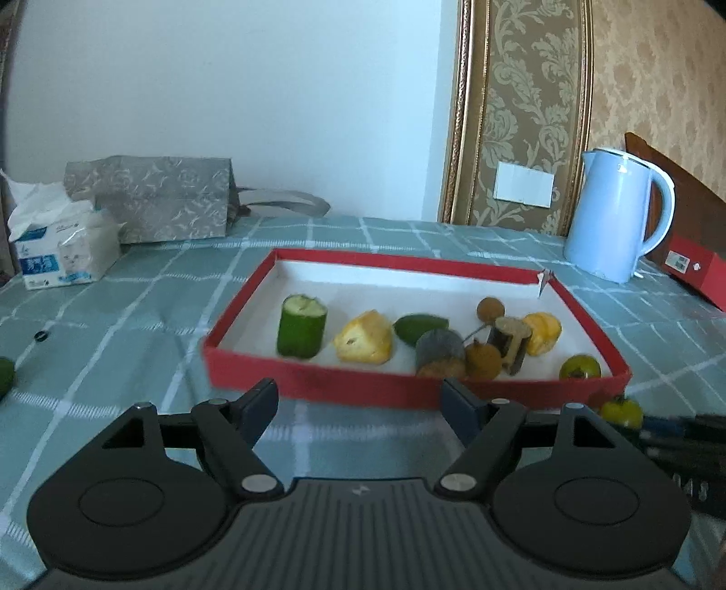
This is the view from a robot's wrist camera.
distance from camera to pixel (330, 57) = 0.61 m.
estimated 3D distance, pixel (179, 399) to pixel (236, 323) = 0.08 m.
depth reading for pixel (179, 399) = 0.20 m.
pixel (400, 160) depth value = 0.75 m.
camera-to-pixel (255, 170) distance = 0.71 m.
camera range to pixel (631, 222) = 0.45 m.
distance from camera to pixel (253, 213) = 0.58 m.
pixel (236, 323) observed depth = 0.25 m.
